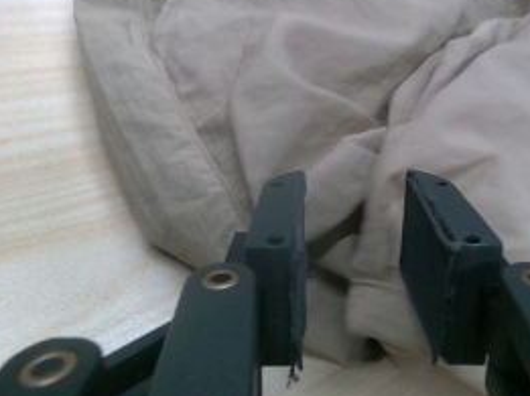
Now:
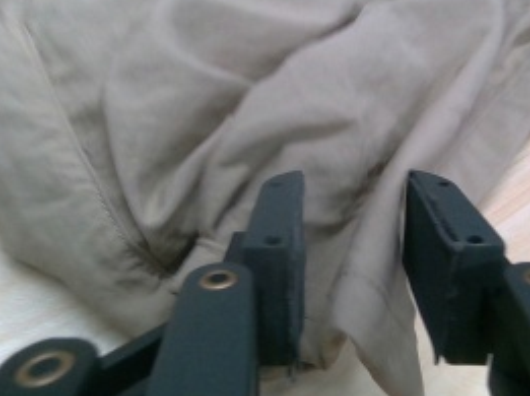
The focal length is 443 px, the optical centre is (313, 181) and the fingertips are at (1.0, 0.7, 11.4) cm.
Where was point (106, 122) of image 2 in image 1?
[234, 135]
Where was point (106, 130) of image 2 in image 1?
[234, 142]
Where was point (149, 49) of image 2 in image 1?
[268, 71]
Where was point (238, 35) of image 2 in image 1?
[333, 55]
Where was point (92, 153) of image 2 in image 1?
[220, 160]
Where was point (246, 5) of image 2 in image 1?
[336, 26]
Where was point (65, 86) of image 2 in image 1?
[191, 101]
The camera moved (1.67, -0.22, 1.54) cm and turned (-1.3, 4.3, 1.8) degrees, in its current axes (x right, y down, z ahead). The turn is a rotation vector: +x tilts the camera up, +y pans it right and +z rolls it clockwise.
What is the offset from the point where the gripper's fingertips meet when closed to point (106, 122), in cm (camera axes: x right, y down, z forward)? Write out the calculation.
In image 1: (234, 135)
Lens distortion: small
Without the rotation = (234, 135) rotated by (1.3, -4.3, -1.8) degrees = (197, 127)
Disparity in x = 197 - 106 = 91 px
Pixels from centre = 197 - 313 = -116 px
Depth = (focal length * move right - pixels from centre * move ahead) / disparity = (443 * 1.67 - (-116) * 1.54) / 91 = (739.81 - (-178.64)) / 91 = 918.45 / 91 = 10.1 cm
Right of the camera = (x - centre x) * depth / focal length = (106 - 313) * 10.1 / 443 = -4.7 cm
Down from the camera = (y - centre y) * depth / focal length = (122 - 181) * 10.1 / 443 = -1.3 cm
Offset = (right, down, depth) - fingertips = (-4.7, -1.3, 10.1) - (1.0, 0.7, 11.4) = (-5.7, -2.0, -1.3) cm
Between the fingers? no
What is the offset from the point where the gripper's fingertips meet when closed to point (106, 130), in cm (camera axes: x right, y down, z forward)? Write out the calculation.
In image 1: (234, 142)
Lens distortion: small
Without the rotation = (234, 142) rotated by (1.3, -4.3, -1.8) degrees = (198, 134)
Disparity in x = 198 - 106 = 92 px
Pixels from centre = 198 - 313 = -115 px
Depth = (focal length * move right - pixels from centre * move ahead) / disparity = (443 * 1.67 - (-115) * 1.54) / 92 = (739.81 - (-177.1)) / 92 = 916.91 / 92 = 10.0 cm
Right of the camera = (x - centre x) * depth / focal length = (106 - 313) * 10.0 / 443 = -4.7 cm
Down from the camera = (y - centre y) * depth / focal length = (130 - 181) * 10.0 / 443 = -1.2 cm
Offset = (right, down, depth) - fingertips = (-4.7, -1.2, 10.0) - (1.0, 0.7, 11.4) = (-5.7, -1.9, -1.4) cm
Between the fingers? no
